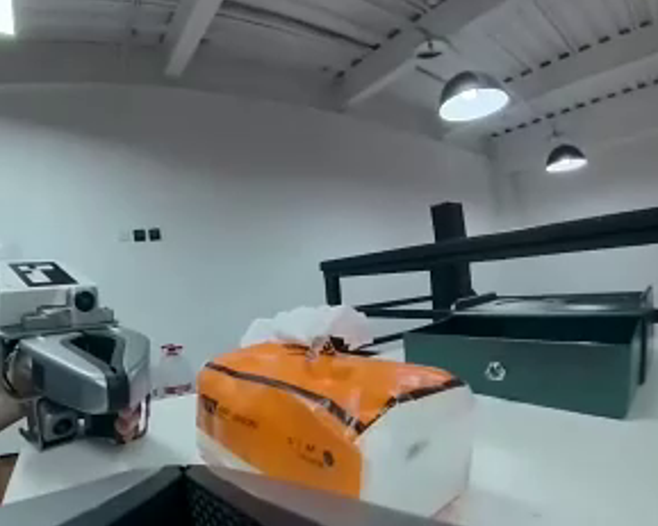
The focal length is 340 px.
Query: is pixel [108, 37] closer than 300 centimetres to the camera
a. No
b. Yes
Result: b
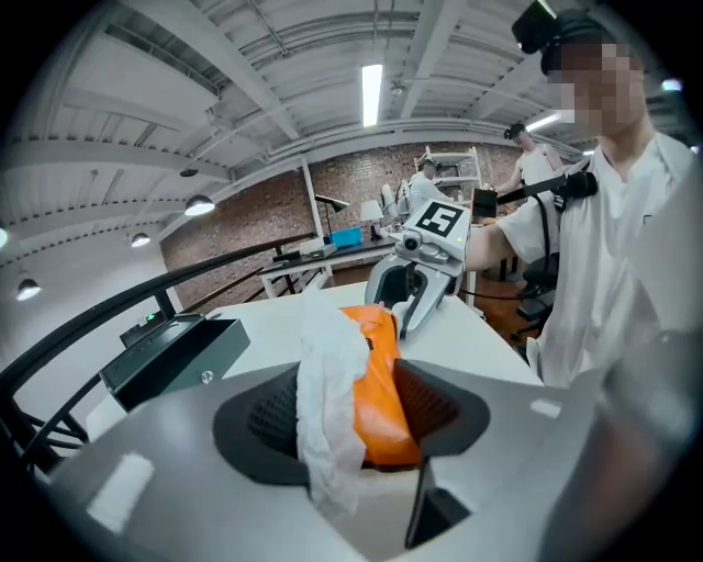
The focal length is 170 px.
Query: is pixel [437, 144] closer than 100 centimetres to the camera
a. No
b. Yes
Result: a
